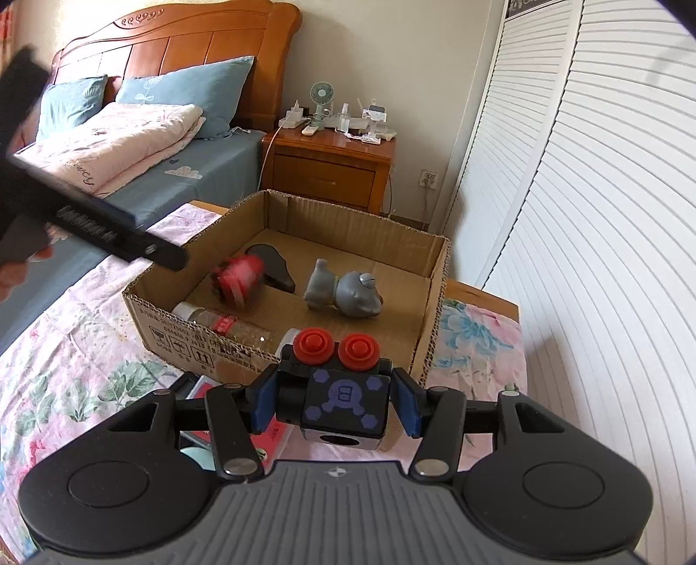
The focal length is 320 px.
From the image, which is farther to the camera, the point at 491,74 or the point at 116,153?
the point at 491,74

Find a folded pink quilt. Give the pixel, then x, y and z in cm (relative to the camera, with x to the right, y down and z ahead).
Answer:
(113, 144), at (-63.3, -43.7, 68.1)

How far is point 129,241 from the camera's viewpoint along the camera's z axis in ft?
0.477

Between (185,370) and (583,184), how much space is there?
1.973 feet

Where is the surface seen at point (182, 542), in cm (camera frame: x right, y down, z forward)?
(-2.3, 3.6, 3.4)

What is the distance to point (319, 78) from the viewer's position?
1179mm

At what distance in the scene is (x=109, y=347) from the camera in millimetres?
274

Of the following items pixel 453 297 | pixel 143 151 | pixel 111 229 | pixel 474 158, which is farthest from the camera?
pixel 474 158

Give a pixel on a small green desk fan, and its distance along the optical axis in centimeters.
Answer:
(322, 98), 110.8 centimeters

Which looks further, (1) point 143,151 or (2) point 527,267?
(1) point 143,151

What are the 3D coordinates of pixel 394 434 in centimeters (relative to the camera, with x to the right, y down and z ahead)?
(4.0, 9.7, 21.4)

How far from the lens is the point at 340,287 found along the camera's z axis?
0.984ft

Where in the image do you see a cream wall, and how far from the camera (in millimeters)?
(392, 52), 1065 millimeters

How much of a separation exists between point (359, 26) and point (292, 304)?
4.374 feet

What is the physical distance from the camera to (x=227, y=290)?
29.4 centimetres

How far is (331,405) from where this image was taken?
0.120 metres

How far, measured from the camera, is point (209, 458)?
20.2cm

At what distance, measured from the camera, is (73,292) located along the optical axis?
31.7cm

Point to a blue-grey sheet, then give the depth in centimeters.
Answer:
(205, 174), 81.9 centimeters

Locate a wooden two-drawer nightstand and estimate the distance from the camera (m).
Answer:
(331, 174), 1.098 m

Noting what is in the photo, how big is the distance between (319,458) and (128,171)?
36.26 inches

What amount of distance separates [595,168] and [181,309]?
0.582 metres
